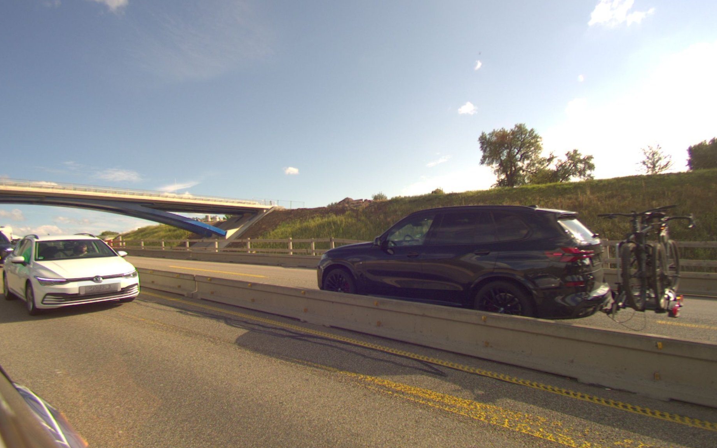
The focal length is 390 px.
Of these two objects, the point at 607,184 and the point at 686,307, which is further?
the point at 607,184

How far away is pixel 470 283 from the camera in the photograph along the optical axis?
5433 mm

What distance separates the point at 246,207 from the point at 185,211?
11.6 m

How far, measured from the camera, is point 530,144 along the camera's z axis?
62837 mm

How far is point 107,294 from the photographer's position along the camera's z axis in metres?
8.19

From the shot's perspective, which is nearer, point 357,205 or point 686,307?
point 686,307

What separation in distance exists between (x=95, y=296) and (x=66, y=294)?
0.48m

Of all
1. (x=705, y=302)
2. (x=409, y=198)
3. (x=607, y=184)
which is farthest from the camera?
(x=409, y=198)

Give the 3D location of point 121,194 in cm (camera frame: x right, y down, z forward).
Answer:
(-3729, -458, 6109)

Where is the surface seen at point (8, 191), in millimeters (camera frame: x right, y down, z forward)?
(-45248, -4085, 50135)

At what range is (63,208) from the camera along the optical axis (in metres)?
62.0

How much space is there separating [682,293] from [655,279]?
0.41 meters

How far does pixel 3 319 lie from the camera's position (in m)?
7.15

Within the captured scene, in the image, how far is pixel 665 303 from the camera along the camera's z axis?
3.94 meters

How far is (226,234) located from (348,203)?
25946mm

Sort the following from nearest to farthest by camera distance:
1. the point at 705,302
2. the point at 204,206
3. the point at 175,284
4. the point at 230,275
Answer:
the point at 705,302
the point at 175,284
the point at 230,275
the point at 204,206

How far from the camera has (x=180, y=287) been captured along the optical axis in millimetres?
9138

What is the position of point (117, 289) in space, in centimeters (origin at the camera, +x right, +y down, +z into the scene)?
(-522, 138, 838)

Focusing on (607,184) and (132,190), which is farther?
(132,190)

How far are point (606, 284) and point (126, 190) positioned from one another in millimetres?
69751

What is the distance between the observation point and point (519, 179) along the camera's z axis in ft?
226

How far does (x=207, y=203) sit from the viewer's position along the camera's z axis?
72.5 meters

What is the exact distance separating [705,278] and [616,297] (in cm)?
78
